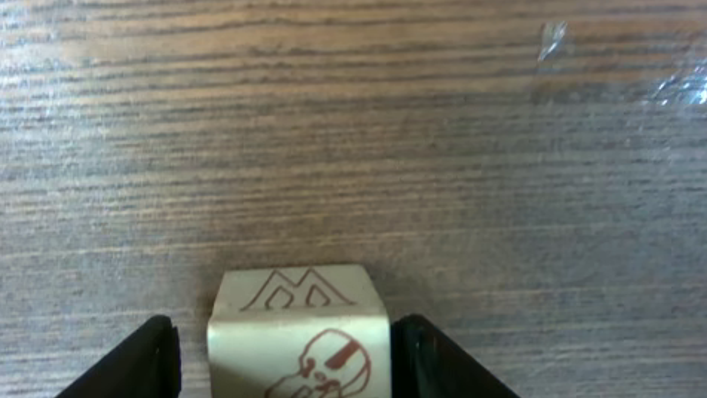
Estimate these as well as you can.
How close are the fingertips to the brown drawing near (306, 397), distance-wise? (in inches)
=> 0.6
